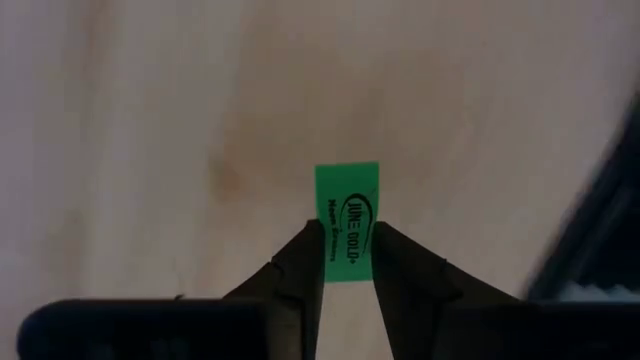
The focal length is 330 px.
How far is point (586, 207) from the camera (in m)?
0.149
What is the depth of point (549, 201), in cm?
14.7
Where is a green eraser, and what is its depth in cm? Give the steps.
Location: (345, 180)
Opposite edges: (321, 222), (374, 222)
Size in the image = 374 − 321 = 53 px
Real size ≈ 1.7 cm
Depth = focal length × real size ÷ size in the image = 330 × 1.7 ÷ 53 = 10.6 cm
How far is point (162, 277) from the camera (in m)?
0.151
